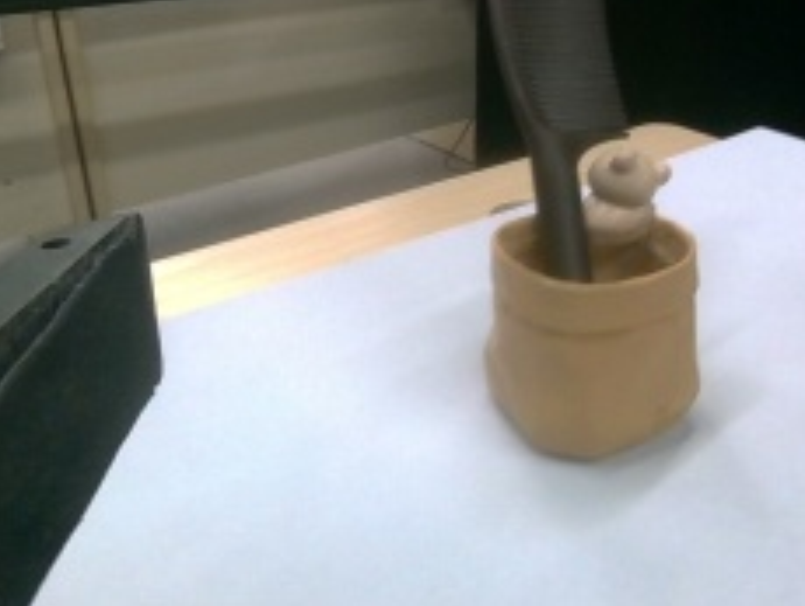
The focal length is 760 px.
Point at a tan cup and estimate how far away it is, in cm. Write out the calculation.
Position in the image: (589, 348)
Endpoints: (491, 338), (694, 338)
Size in the image = 694 - 491 = 203 px
Physical size ≈ 7.6 cm
Distance from the camera = focal length * physical size / size in the image = 760 * 7.6 / 203 = 28.5 cm
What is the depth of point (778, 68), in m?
1.075
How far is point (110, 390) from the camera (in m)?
0.081
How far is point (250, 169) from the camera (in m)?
1.607
